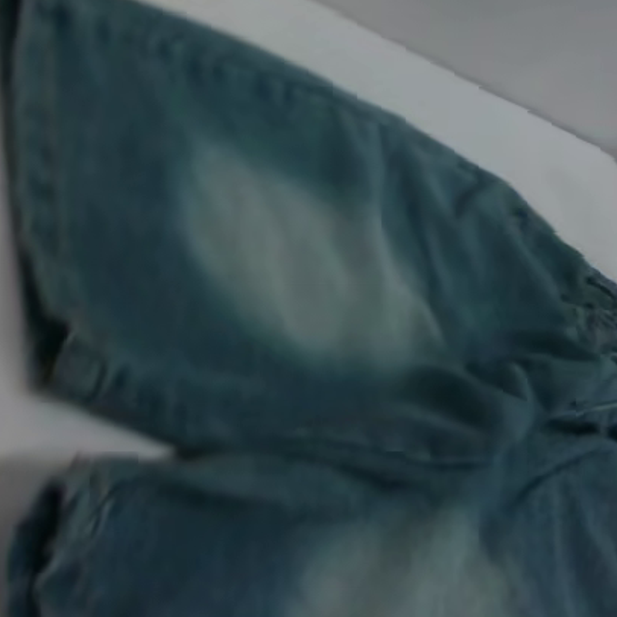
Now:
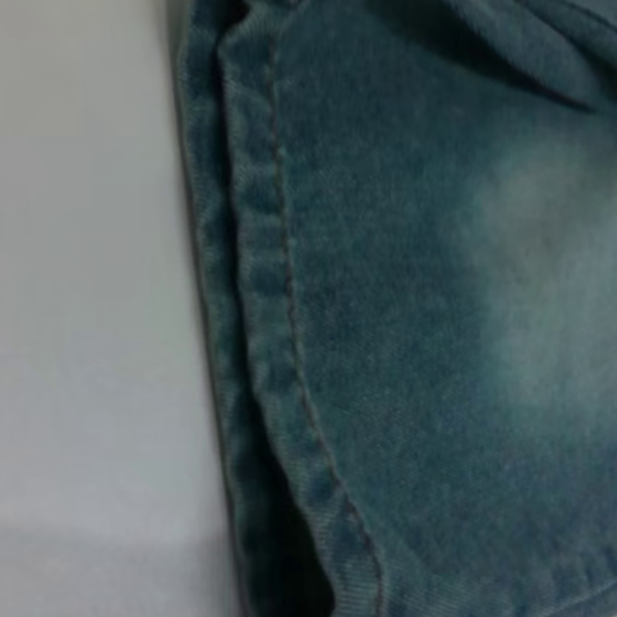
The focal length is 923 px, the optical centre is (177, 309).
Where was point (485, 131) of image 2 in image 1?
[283, 553]
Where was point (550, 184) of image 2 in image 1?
[352, 576]
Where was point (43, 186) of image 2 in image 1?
out of view
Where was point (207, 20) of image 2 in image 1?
[20, 570]
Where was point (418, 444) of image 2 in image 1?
out of view
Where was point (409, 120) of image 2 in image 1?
[212, 573]
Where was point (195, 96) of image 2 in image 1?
out of view
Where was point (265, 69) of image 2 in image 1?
[76, 587]
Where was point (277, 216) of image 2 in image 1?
out of view
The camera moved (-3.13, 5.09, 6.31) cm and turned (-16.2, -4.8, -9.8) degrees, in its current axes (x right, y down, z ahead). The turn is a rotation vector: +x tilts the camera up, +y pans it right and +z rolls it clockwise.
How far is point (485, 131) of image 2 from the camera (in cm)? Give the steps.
In image 1: (283, 553)
Lens distortion: small
Without the rotation = (283, 553) rotated by (16.2, 4.8, 9.8) degrees = (337, 309)
Parallax in y = 309 − 131 = 178 px
Pixels from centre = 309 − 309 = 0 px
Depth = (focal length × move down − pixels from centre × move ahead) ÷ parallax = (923 × 5.09 − 0 × 6.31) ÷ 178 = (4698.07 − 0) ÷ 178 = 4698.07 ÷ 178 = 26.4 cm
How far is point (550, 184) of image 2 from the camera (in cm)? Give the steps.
In image 1: (352, 576)
Lens distortion: small
Without the rotation = (352, 576) rotated by (16.2, 4.8, 9.8) degrees = (399, 343)
Parallax in y = 343 − 184 = 159 px
Pixels from centre = 343 − 309 = 34 px
Depth = (focal length × move down − pixels from centre × move ahead) ÷ parallax = (923 × 5.09 − 34 × 6.31) ÷ 159 = (4698.07 − 214.54) ÷ 159 = 4483.53 ÷ 159 = 28.2 cm
